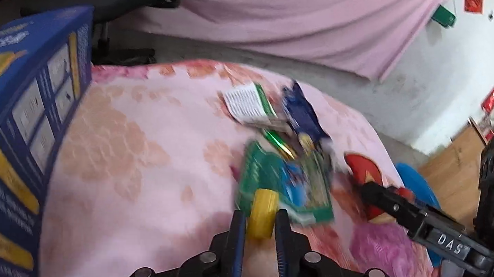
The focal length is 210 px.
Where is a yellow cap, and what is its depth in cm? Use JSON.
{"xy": [262, 217], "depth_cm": 11.4}
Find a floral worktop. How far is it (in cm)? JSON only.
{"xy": [135, 172], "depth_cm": 11.5}
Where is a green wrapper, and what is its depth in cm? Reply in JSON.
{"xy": [284, 185], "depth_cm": 15.9}
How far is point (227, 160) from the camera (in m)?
0.153
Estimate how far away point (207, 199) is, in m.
0.125
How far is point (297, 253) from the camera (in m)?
0.077
